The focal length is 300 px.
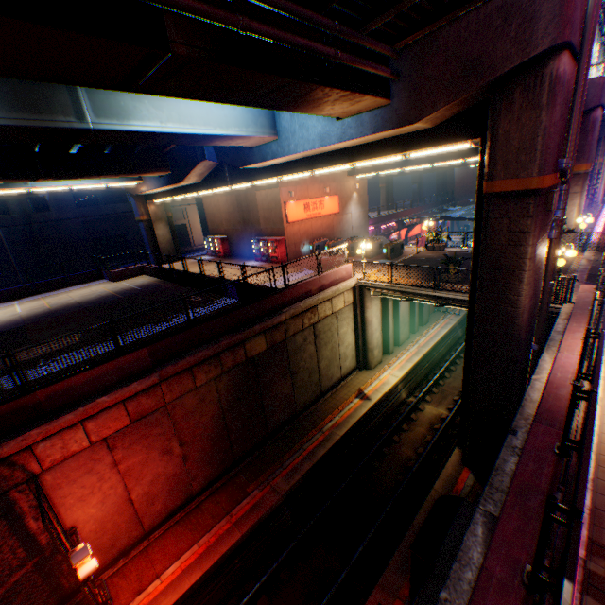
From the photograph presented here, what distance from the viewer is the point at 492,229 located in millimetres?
9359

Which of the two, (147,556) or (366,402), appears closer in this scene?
(147,556)

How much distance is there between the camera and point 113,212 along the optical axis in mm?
36875

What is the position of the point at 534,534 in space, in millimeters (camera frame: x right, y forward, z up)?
(2958, 3855, -2958)

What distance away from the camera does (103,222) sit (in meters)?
36.8

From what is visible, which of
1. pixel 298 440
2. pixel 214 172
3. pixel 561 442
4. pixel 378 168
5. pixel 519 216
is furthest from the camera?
pixel 378 168

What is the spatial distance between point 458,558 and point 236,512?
10.1 meters

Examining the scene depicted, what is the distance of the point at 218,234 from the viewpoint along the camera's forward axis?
31.7m

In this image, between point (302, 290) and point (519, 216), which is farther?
point (302, 290)

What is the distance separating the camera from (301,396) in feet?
54.2

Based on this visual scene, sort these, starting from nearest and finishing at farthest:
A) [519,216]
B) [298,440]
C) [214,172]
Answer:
[519,216] < [298,440] < [214,172]

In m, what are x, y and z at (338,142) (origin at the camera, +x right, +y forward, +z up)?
(1.36, 11.33, 6.00)

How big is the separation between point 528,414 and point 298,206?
21.6 meters

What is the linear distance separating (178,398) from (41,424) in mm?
3949

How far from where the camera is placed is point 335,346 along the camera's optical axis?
18.1 meters

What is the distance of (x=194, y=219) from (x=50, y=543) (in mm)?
40828

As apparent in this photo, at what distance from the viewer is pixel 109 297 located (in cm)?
2123

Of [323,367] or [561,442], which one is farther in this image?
[323,367]

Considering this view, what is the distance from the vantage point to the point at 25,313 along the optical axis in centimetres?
1983

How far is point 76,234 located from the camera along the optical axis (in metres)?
34.6

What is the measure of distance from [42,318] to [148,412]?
43.5ft

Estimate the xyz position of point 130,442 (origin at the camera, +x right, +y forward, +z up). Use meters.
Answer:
(-5.90, 10.40, -4.83)

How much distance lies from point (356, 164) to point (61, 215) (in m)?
35.5
